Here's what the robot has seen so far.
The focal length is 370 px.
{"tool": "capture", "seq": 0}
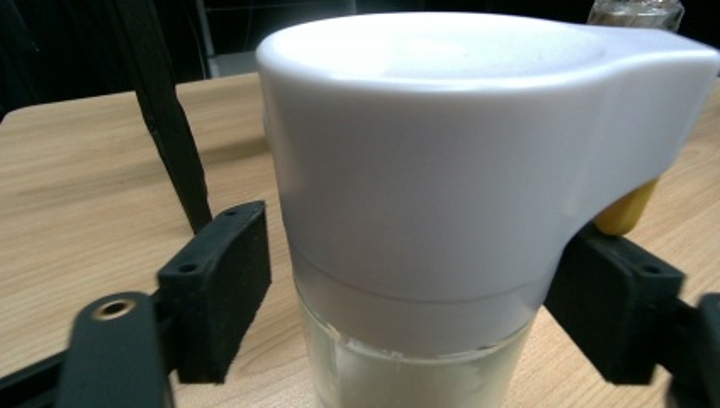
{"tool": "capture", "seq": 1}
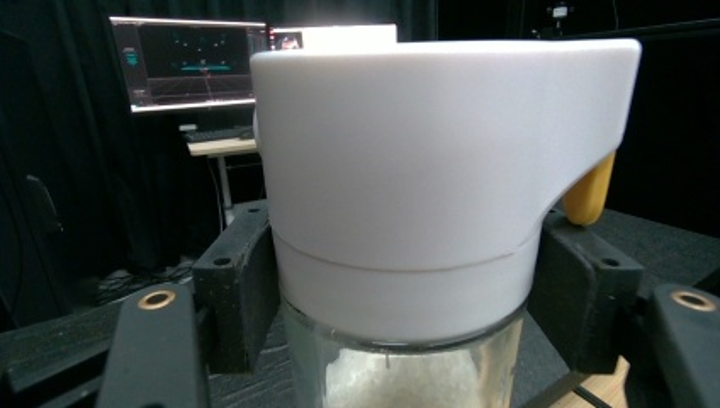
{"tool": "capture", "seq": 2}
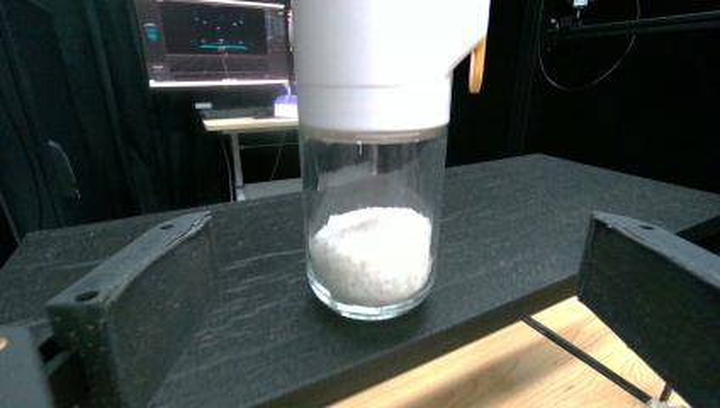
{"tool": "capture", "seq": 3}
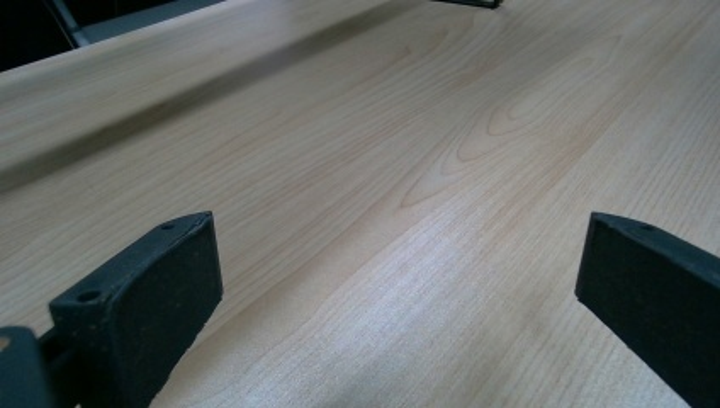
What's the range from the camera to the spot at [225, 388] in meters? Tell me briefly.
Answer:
Its depth is about 0.122 meters.
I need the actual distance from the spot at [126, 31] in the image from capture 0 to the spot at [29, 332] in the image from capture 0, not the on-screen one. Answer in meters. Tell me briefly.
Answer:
roughly 0.143 meters
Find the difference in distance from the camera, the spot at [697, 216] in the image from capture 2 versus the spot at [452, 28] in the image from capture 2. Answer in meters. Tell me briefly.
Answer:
Around 0.152 meters, I think.
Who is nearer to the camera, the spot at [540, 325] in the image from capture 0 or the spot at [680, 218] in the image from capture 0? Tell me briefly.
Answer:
Should be the spot at [540, 325] in the image from capture 0.
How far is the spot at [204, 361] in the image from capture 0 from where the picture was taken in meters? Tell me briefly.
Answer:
0.068 meters, roughly.
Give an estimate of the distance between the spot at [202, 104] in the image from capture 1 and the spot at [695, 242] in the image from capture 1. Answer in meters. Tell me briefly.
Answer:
roughly 1.668 meters
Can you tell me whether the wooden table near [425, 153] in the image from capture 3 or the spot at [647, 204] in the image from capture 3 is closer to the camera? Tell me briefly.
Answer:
Looks like the spot at [647, 204] in the image from capture 3.
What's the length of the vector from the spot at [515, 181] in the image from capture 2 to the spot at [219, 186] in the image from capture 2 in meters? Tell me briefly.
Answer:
Roughly 1.843 meters.
